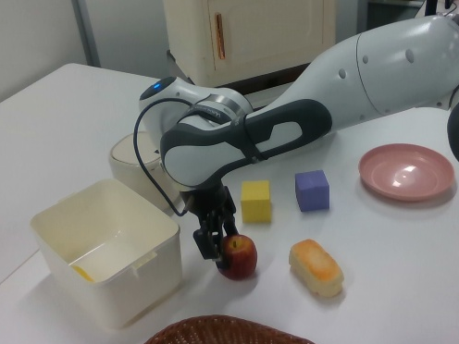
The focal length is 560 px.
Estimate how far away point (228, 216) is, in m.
1.021
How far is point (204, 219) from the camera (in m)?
0.955
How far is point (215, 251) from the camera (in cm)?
94.9
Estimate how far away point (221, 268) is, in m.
0.993
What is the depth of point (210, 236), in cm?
94.2
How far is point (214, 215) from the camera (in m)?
0.970
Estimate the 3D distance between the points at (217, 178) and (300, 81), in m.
0.178
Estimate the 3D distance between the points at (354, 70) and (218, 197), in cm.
36.9
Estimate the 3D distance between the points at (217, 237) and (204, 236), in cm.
4.5
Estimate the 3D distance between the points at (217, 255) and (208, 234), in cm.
4.6
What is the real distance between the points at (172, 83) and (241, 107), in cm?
11.3
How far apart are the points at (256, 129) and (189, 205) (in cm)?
28.8
